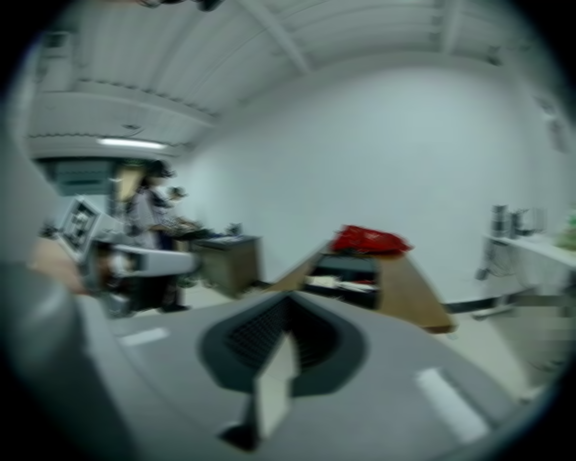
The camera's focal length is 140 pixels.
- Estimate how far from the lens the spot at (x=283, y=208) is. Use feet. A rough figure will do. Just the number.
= 5
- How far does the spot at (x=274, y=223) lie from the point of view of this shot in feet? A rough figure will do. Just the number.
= 5
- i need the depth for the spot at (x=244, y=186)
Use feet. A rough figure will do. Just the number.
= 6
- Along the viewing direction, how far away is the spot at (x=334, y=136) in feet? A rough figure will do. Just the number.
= 4
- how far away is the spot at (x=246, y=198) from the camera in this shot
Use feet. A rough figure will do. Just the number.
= 6
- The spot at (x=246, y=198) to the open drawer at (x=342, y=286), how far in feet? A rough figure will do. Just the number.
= 5
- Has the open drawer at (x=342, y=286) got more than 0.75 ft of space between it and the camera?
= Yep.
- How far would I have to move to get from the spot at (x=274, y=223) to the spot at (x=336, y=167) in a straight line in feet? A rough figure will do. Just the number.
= 3
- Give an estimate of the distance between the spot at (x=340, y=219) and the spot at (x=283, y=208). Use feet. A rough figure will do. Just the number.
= 2
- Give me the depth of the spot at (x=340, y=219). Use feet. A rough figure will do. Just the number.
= 4
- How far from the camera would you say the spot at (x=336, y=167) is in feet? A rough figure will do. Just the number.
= 4
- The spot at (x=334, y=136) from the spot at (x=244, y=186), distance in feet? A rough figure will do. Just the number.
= 4
